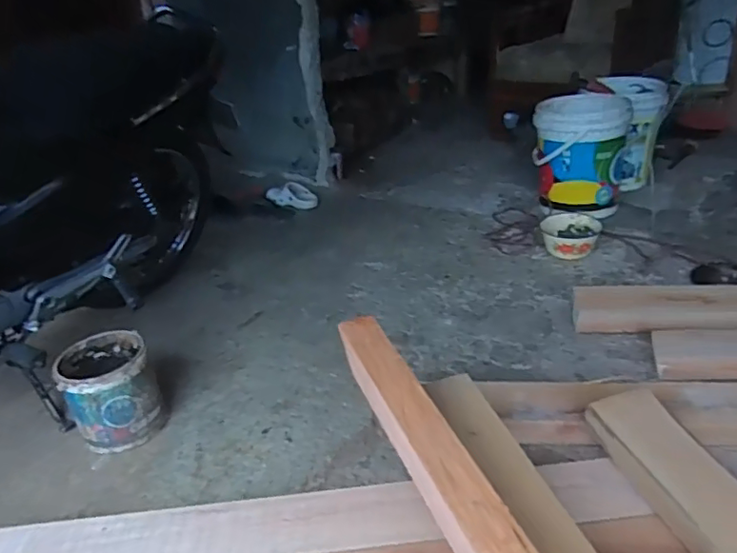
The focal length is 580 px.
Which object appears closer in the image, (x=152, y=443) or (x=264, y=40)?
(x=152, y=443)

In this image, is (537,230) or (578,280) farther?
(537,230)

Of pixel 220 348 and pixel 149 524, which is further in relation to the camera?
pixel 220 348

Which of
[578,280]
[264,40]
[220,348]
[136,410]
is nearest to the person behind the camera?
[136,410]

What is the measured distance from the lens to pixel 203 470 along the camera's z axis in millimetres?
1133

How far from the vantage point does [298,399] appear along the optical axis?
1299 mm

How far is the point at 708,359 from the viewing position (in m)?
1.218

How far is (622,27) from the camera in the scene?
232.5cm

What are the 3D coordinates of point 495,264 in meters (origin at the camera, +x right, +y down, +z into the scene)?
(0.389, -0.038, 1.766)

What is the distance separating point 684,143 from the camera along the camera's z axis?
244.5cm

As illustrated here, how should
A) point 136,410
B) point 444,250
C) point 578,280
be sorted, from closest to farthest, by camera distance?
1. point 136,410
2. point 578,280
3. point 444,250

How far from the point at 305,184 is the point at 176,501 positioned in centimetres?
158.1

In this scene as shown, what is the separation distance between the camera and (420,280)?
1.731m

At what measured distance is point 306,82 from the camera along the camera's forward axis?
231.6 cm

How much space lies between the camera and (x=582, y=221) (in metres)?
1.769

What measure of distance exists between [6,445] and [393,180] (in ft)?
5.697

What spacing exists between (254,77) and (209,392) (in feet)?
5.182

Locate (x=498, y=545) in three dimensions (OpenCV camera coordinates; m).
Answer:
(0.137, 0.284, 0.604)

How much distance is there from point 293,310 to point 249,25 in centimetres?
137.5

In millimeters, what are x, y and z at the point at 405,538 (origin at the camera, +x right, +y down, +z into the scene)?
(56, 401, 879)

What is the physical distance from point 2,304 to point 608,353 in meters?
1.366

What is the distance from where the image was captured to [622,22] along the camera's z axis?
2324mm

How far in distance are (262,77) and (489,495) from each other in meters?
2.180
